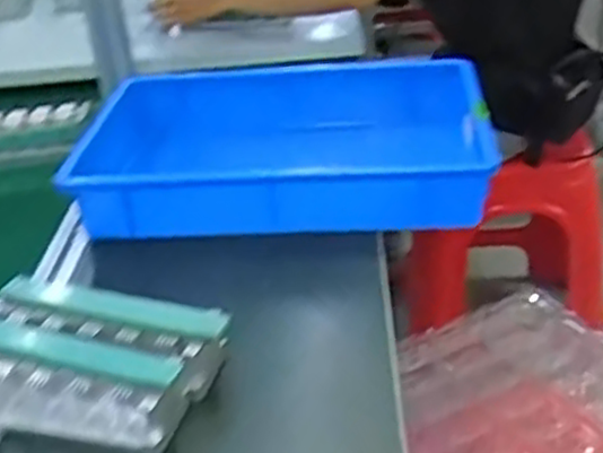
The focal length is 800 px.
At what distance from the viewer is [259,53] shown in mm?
1384

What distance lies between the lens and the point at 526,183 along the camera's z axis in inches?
57.19

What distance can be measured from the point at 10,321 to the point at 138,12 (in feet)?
2.87

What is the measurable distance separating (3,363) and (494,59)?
46.21 inches

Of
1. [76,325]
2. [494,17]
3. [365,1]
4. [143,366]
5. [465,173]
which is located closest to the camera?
[143,366]

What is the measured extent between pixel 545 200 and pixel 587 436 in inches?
27.72

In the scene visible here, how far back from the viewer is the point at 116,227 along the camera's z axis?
0.81 meters

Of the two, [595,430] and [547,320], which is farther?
[547,320]

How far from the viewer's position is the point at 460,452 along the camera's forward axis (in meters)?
0.87

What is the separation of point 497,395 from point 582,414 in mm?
95

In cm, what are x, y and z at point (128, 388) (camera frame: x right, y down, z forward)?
(-12.3, 11.4, 56.6)

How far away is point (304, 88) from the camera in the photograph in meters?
1.06

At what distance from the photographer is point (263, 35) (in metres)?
1.36

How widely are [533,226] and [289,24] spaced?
109.3 cm

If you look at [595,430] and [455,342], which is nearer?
[595,430]

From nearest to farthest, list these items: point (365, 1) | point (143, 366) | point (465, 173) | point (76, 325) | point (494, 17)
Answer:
point (143, 366)
point (76, 325)
point (465, 173)
point (365, 1)
point (494, 17)

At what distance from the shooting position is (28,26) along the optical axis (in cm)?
164.0

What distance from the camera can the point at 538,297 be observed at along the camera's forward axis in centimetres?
102.0

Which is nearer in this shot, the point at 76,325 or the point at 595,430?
the point at 76,325

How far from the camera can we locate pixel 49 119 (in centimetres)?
105.3

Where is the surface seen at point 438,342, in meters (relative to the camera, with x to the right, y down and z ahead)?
(0.168, 0.143, 0.987)

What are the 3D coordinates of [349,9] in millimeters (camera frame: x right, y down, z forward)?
(76, -343, 1282)

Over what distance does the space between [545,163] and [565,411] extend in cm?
61.4
